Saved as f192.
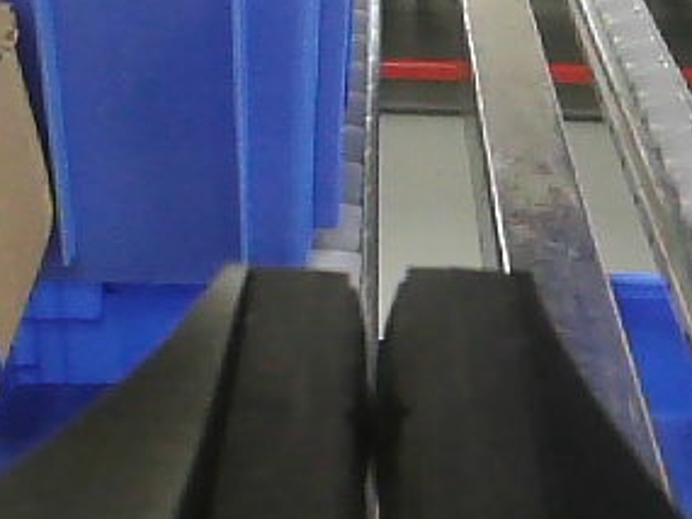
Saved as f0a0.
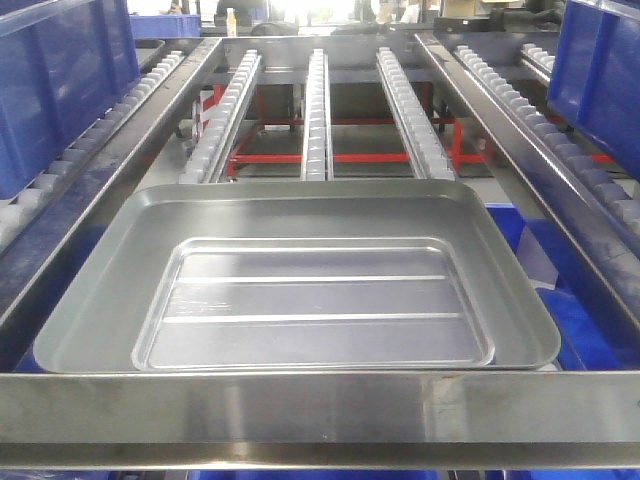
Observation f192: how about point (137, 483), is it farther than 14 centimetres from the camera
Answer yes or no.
No
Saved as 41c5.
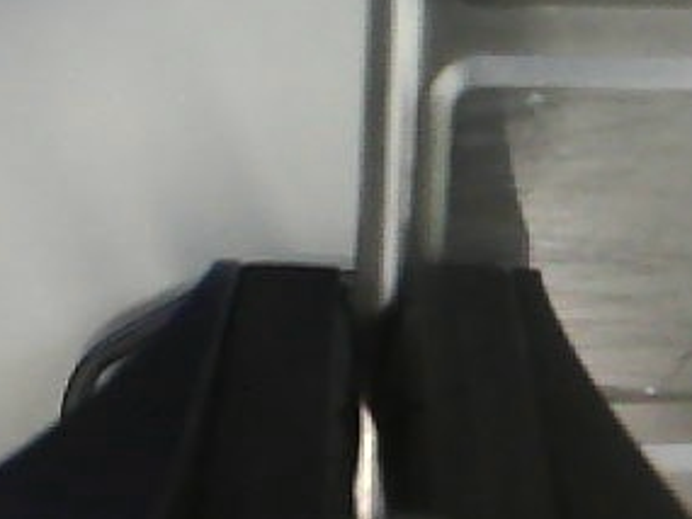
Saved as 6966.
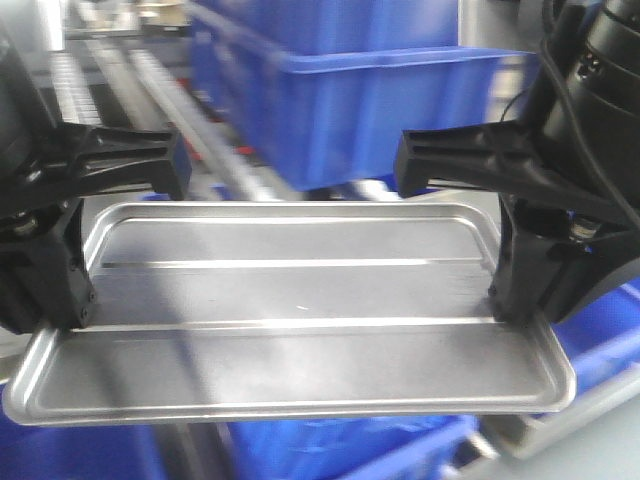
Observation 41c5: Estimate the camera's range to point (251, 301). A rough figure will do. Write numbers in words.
Eleven centimetres
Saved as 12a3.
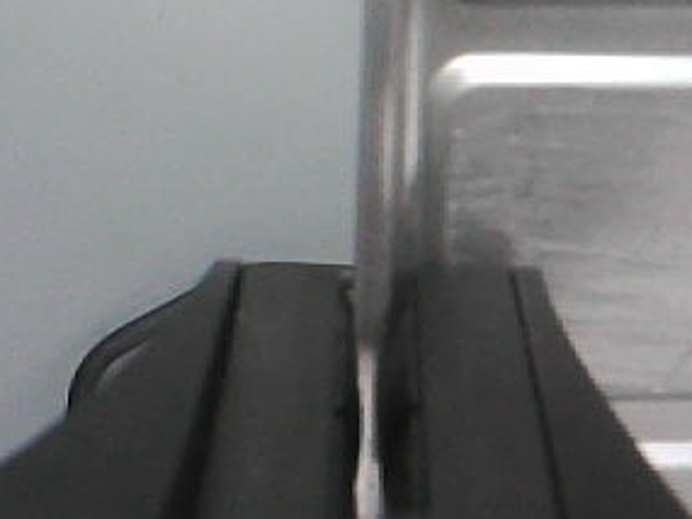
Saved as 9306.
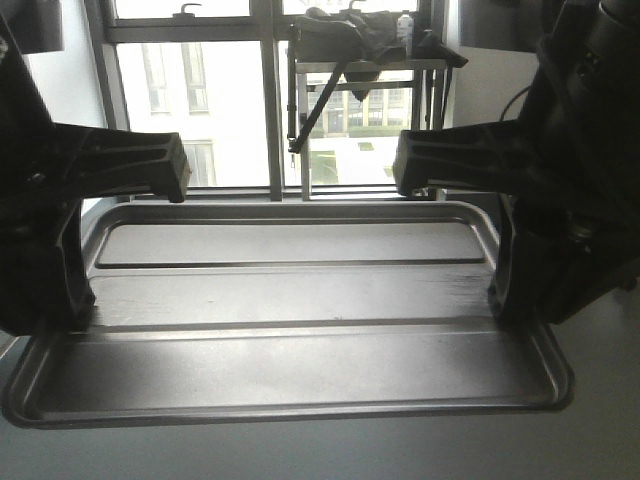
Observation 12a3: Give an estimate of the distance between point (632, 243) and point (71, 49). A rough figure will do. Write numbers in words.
Eighty-six centimetres
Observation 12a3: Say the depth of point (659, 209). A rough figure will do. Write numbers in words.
Thirteen centimetres
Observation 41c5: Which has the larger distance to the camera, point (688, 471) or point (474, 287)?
Point (688, 471)
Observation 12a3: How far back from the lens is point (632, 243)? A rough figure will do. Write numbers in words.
Fourteen centimetres
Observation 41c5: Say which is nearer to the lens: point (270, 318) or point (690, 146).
Point (270, 318)
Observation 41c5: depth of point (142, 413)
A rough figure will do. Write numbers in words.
Nine centimetres
